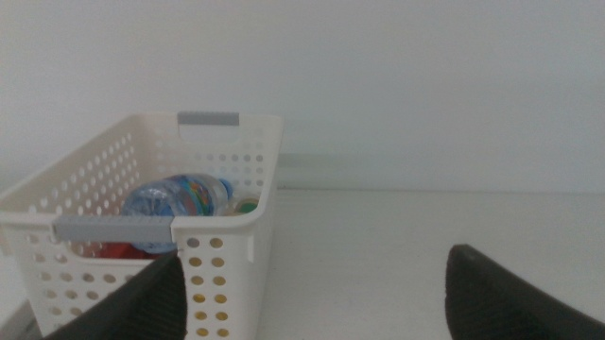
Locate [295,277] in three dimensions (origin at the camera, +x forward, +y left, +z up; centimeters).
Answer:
(45.2, 1.2, -11.1)

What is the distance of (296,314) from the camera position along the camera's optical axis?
399 mm

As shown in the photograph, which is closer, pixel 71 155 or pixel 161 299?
pixel 161 299

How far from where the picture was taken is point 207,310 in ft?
0.979

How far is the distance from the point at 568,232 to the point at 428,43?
0.299 metres

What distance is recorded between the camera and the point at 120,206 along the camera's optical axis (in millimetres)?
467

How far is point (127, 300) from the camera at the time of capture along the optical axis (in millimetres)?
88

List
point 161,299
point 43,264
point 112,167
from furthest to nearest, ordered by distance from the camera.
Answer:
point 112,167 > point 43,264 > point 161,299

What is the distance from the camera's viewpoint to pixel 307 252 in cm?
49.4

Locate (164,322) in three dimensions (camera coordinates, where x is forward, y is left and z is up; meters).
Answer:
(0.100, 0.033, -0.035)

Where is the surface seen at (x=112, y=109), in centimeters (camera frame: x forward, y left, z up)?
(60.8, 27.6, 9.0)

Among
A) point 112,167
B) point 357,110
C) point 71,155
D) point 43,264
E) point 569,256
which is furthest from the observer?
point 357,110

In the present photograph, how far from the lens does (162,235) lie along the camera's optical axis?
0.256 metres

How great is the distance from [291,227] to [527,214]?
324 mm

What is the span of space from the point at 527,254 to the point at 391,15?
1.097 ft

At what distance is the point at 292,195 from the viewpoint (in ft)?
2.093

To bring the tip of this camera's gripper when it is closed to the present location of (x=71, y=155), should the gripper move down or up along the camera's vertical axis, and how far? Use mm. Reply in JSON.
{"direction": "up", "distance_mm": 43}

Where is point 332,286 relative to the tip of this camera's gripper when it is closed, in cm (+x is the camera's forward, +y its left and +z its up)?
(31.8, -2.2, -8.8)

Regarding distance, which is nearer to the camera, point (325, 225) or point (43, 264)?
point (43, 264)

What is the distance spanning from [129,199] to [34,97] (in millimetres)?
342

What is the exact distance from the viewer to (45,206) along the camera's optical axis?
1.097ft

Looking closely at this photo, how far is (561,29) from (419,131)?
217mm

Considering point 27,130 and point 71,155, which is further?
point 27,130

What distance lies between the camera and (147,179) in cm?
52.9

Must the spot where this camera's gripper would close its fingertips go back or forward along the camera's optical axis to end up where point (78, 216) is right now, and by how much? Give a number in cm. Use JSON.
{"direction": "forward", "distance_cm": 14.2}

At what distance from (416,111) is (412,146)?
0.171 feet

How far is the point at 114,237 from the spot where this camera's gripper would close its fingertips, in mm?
182
